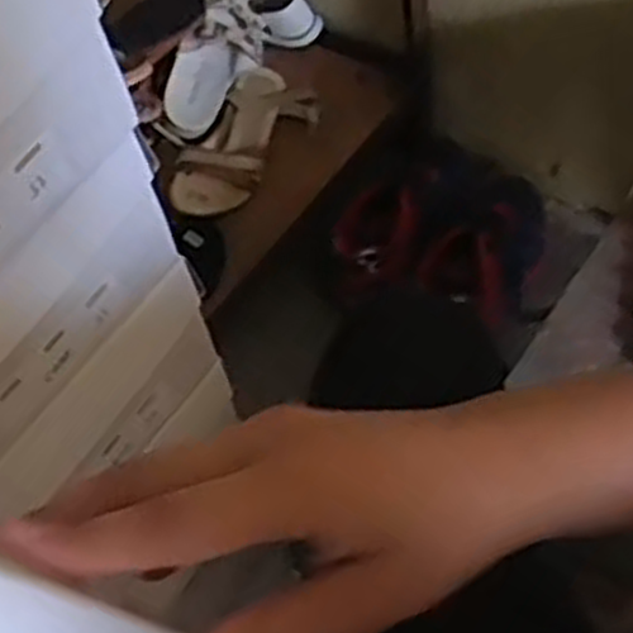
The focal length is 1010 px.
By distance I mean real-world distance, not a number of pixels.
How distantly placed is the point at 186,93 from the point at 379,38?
0.811 ft

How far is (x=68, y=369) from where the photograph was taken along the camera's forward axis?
19.01 inches

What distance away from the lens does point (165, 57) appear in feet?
3.949

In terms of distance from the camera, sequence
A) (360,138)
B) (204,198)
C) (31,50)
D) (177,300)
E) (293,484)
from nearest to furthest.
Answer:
1. (293,484)
2. (31,50)
3. (177,300)
4. (204,198)
5. (360,138)

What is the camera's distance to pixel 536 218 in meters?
1.242

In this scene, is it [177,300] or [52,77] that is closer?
[52,77]

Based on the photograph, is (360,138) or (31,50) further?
(360,138)

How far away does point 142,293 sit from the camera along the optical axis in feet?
1.676

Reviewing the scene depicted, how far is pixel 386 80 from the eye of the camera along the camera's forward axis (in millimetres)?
1273

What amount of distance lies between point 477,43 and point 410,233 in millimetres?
233

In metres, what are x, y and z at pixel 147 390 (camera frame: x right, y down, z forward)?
(-0.091, 0.040, 0.548)

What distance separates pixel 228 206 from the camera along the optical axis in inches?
44.31

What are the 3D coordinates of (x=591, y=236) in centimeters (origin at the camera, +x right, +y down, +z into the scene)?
(34.3, -10.0, 124.4)

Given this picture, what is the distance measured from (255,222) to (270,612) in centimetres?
91.0

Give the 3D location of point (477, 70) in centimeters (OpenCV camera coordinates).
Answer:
(19.3, -29.4, 120.9)

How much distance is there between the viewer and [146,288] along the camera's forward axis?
1.673 ft

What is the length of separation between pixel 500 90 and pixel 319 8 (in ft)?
0.809

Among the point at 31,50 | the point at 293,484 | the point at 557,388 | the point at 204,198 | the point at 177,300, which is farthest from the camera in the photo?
the point at 204,198

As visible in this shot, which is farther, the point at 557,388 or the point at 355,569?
the point at 557,388

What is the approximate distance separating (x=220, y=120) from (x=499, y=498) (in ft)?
3.173

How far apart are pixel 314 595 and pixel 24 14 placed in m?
0.231

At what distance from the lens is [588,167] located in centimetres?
125.3

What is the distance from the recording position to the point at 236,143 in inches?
45.51
